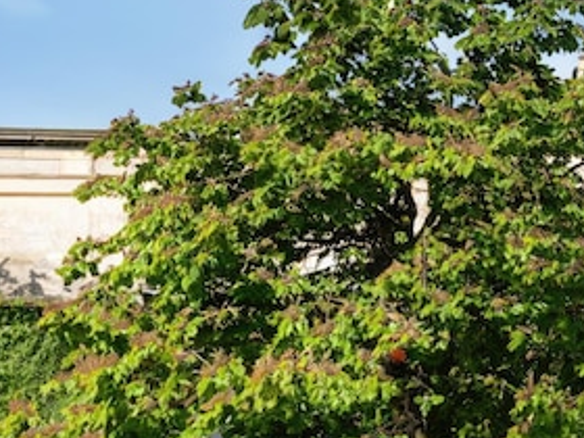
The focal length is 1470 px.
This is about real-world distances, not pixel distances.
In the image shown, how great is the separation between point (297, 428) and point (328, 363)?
0.69 metres

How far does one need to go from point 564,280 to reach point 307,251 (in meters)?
3.12

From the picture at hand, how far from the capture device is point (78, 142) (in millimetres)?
31612

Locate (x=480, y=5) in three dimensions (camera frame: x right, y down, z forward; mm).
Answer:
(1865, -2115, 14441)

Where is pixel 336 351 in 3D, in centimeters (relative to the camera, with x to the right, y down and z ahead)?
(38, 112, 1241)

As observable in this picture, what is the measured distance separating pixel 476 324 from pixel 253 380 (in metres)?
2.48

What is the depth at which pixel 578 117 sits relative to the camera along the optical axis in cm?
1313

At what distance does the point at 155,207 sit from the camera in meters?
12.9

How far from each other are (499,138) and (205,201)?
2699 millimetres

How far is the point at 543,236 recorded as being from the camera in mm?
12185

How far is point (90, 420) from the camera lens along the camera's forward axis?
12693 mm

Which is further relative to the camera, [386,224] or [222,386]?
[386,224]

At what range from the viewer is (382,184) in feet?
43.4

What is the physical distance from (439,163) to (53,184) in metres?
20.0

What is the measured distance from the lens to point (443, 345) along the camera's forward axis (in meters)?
12.2

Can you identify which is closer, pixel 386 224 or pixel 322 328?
pixel 322 328

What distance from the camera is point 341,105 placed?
45.4 feet

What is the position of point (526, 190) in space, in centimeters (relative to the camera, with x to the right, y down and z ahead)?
(213, -26, 1323)

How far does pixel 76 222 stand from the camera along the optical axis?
103 ft

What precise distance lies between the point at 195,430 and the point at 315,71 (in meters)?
3.46
